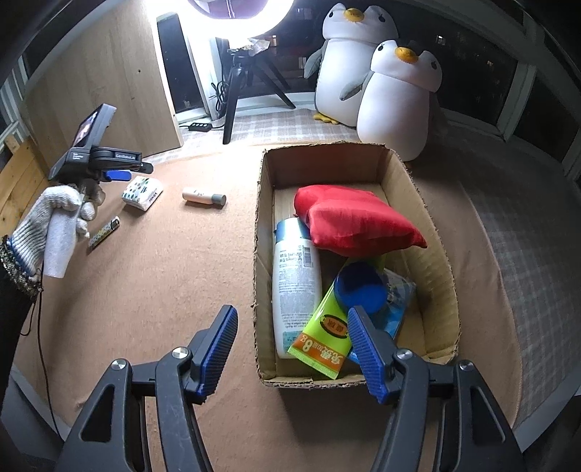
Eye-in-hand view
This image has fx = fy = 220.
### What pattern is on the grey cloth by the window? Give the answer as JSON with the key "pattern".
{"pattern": "checked"}

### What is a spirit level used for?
It is used to check whether a surface is perfectly horizontal or vertical.

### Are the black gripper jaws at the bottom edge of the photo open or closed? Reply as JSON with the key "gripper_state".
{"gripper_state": "open"}

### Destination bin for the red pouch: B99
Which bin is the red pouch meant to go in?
Bin B99

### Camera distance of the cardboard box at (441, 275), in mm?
Roughly 178 mm

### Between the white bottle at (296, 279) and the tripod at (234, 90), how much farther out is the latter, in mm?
Roughly 129 mm

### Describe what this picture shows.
Black grippers reach over a brown-covered table holding an open box of assorted items, with two penguin plush toys by the window and a gloved hand holding a device at the left.

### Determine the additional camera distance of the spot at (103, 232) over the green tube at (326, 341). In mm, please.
Roughly 122 mm

